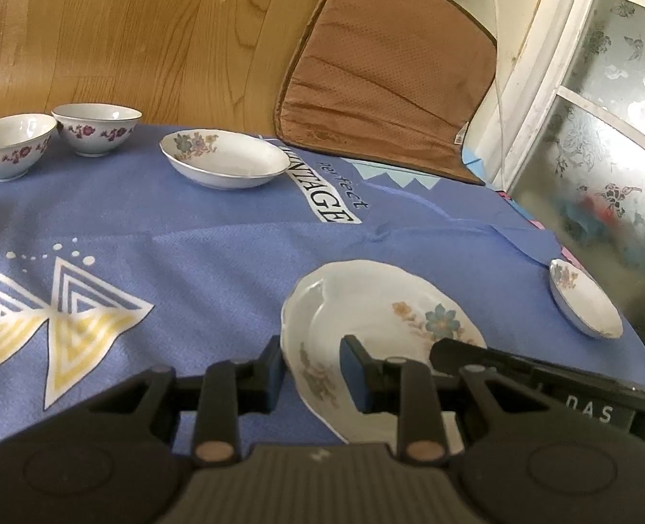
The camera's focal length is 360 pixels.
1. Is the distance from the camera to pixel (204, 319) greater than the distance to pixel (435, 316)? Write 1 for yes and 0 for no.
0
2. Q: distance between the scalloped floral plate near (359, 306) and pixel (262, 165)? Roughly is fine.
Roughly 0.19 m.
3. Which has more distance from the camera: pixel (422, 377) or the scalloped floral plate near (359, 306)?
The scalloped floral plate near (359, 306), I'd say.
